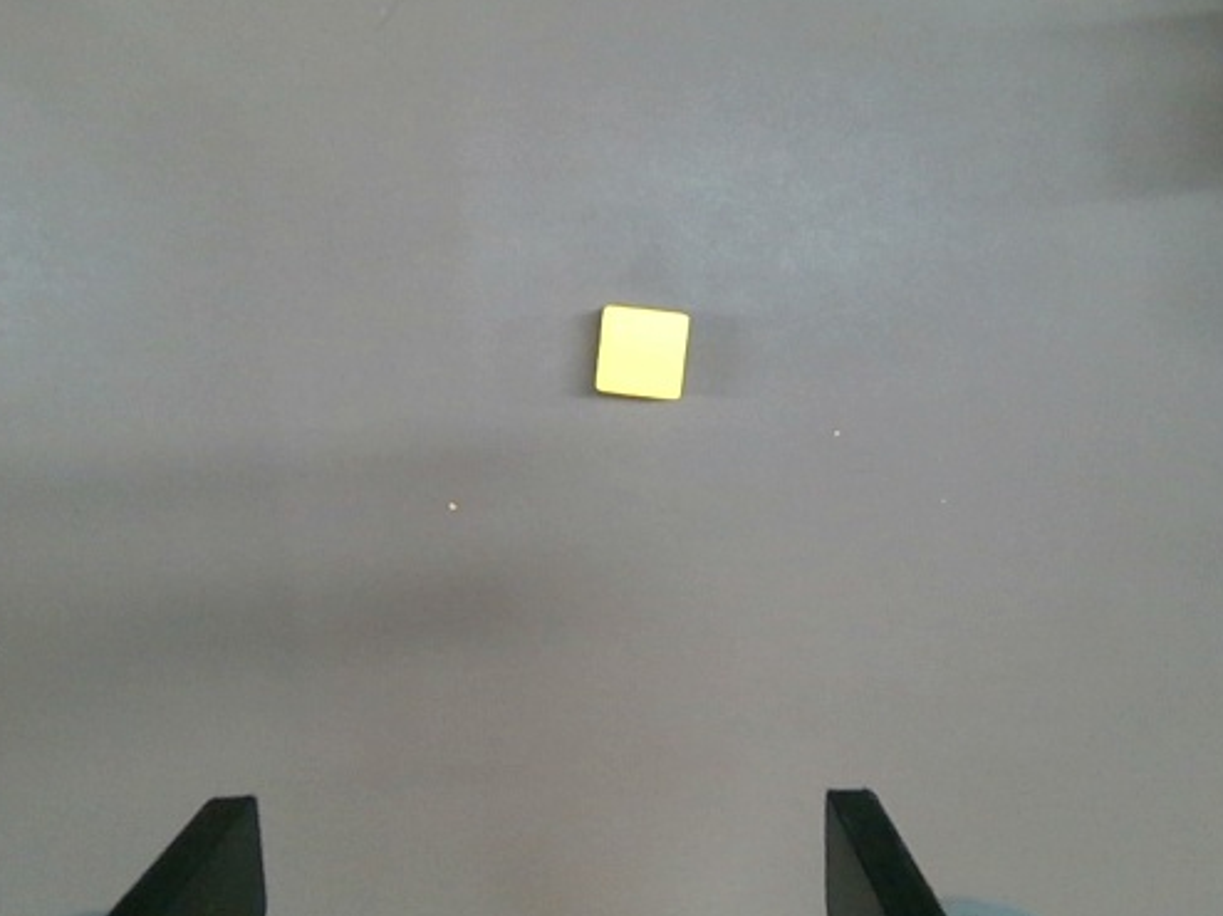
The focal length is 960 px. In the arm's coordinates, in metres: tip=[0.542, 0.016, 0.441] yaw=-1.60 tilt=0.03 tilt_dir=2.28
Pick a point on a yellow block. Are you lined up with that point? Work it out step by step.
Yellow block: pixel (642, 340)
Where the gripper would land: (597, 462)
Gap right in the image ≈ 0.027 m
Gap up in the image ≈ 0.076 m
Image right, in the arm's axes = (cos(yaw), sin(yaw)) = (cos(-1.60), sin(-1.60)) = (-0.029, -1.000)
Image up, in the arm's axes = (-sin(yaw), cos(yaw)) = (1.000, -0.029)
Move = gap right × image right + gap up × image up = 0.027 × (-0.029, -1.000) + 0.076 × (1.000, -0.029) = (0.075, -0.029) m
Goal = tip + move = (0.542, 0.016) + (0.075, -0.029) = (0.617, -0.013) m
Distance to move = √(0.075² + (-0.029)²) = 0.080 m
Lined up (within 0.02 m)? 0.080 ≥ 0.02, so no
